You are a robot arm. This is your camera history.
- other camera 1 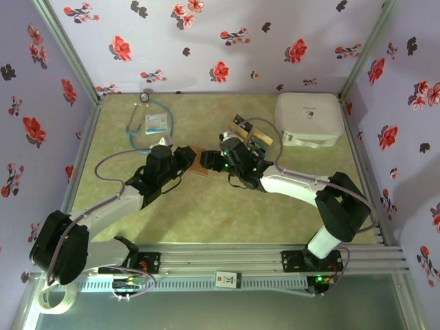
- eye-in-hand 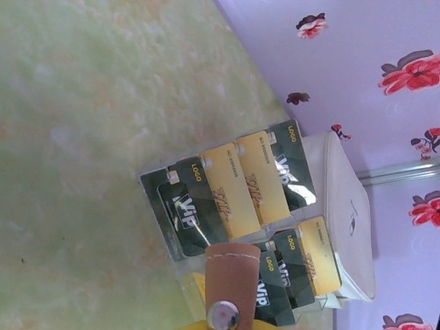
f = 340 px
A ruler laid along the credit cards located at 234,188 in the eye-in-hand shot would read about eighty-four millimetres.
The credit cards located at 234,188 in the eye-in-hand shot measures thirty-one millimetres across.
